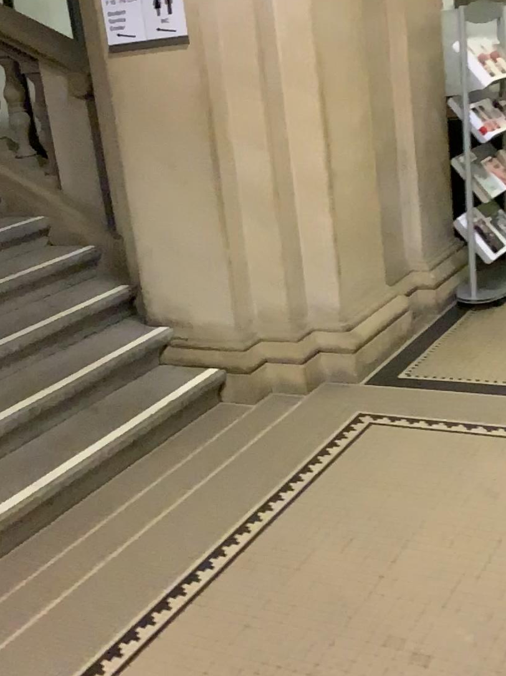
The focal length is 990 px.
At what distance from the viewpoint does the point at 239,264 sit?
4448mm

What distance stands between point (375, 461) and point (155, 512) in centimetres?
83

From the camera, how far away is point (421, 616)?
8.97 ft

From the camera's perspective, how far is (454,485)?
345 cm

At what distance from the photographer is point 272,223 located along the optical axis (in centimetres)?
449

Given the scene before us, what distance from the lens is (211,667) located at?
2627 mm

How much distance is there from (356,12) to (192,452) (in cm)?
229

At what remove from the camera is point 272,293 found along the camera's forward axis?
14.9 ft

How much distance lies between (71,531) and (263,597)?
0.85 metres

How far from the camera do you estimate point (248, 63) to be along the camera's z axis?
4304mm

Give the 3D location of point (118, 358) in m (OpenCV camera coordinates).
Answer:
(-0.60, 0.09, 4.44)

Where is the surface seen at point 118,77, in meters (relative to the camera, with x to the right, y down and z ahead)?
(-0.59, -1.14, 4.32)

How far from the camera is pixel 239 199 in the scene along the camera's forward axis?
4389 mm

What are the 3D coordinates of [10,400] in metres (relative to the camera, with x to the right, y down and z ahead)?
(-0.97, 0.25, 3.98)

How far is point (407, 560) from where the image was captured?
3.02 m
